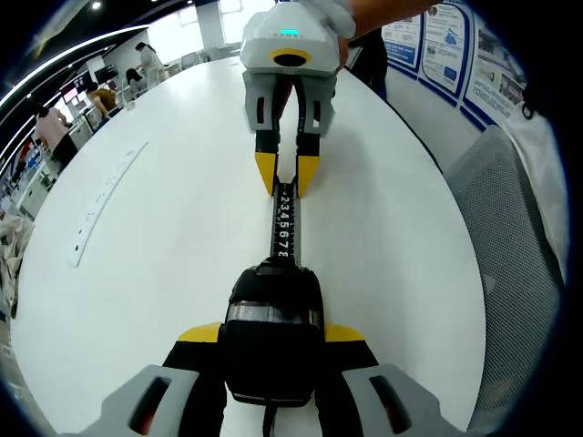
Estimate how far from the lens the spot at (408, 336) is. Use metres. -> 0.126 metres.
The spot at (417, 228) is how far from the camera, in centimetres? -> 18.3 centimetres.
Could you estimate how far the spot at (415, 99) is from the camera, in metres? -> 1.438 metres.
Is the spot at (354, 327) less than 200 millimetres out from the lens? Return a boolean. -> True
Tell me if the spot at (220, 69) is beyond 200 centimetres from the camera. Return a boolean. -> False
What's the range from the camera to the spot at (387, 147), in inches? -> 10.5 inches.
